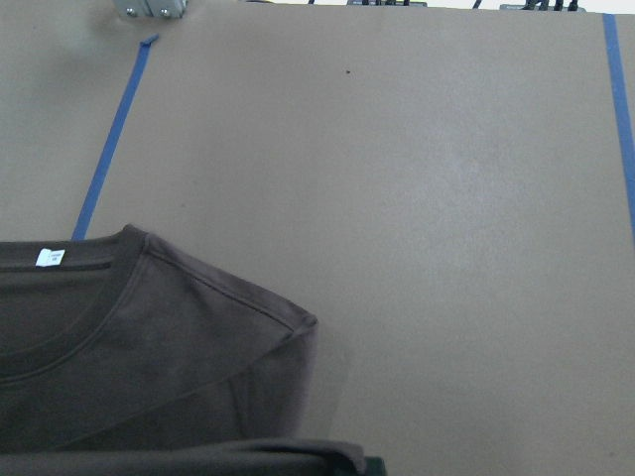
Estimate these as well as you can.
Input: Say which is nearer to the lens: point column 357, row 59 or point column 252, row 263. Tell me briefly.
Output: Closer: point column 252, row 263
Input: How far is point column 15, row 189 from me, looking through this camera? Measure in inches. Tell me briefly.
Output: Estimated at 14.2 inches.
Input: Would you say point column 45, row 249 sits under 20 inches away from the camera? (Y/N)
Output: Y.
Input: Estimate depth: point column 23, row 124. Measure in inches. Tell me briefly.
Output: Roughly 15.2 inches from the viewpoint.
Input: Under 20 inches from the camera, point column 214, row 358? (Y/N)
Output: Y.
Input: Tell me how far it is between point column 214, row 358 and point column 252, row 263. Measure in inches. Tell me briefly.
Output: About 2.7 inches, straight-line.
Input: Quick one: depth of point column 87, row 36? Measure in inches. Tell me briefly.
Output: It's about 16.7 inches away.
Input: Using depth, how far is point column 45, row 249 from point column 357, row 59? Measure in inches. Tell me briefly.
Output: Around 11.4 inches, point to point.
